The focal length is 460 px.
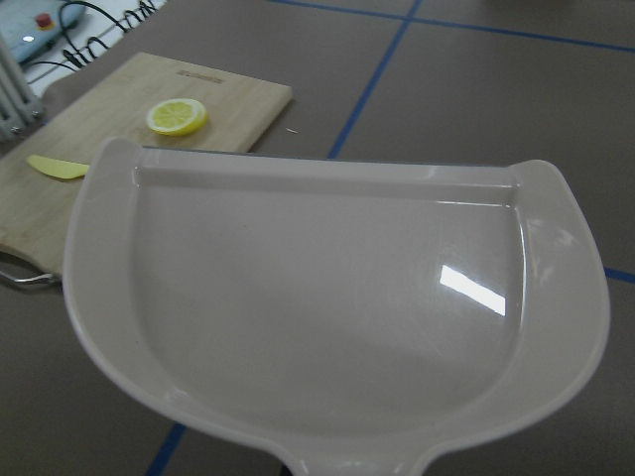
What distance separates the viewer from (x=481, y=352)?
0.219 m

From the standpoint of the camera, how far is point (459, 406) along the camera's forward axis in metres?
0.203

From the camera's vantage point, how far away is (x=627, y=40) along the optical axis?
65.6 centimetres

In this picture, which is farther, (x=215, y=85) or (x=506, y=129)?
(x=215, y=85)

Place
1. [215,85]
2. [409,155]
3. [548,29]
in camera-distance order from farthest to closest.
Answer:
[548,29] > [215,85] > [409,155]

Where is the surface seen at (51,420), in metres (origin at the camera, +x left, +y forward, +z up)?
(0.211, 0.364, -0.143)

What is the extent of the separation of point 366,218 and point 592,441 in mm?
238

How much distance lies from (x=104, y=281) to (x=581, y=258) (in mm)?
231

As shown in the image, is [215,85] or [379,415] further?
[215,85]

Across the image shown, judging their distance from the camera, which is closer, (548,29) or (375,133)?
(375,133)

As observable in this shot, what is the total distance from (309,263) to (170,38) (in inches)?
25.98

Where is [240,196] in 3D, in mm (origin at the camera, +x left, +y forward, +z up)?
(45, 268, 26)

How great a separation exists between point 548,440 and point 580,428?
2.7 centimetres

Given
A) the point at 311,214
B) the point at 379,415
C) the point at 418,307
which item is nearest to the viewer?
the point at 379,415

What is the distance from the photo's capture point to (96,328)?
193mm

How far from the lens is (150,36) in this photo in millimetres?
765

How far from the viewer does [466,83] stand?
61.6 cm

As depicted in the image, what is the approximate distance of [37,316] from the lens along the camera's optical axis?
1.398ft

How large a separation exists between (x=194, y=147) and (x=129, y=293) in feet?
1.097

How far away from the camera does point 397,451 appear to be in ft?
0.559

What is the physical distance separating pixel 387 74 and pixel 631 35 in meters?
0.366

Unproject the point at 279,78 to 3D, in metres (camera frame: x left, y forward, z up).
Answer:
(0.055, 0.655, 0.230)

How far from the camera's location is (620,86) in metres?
0.588
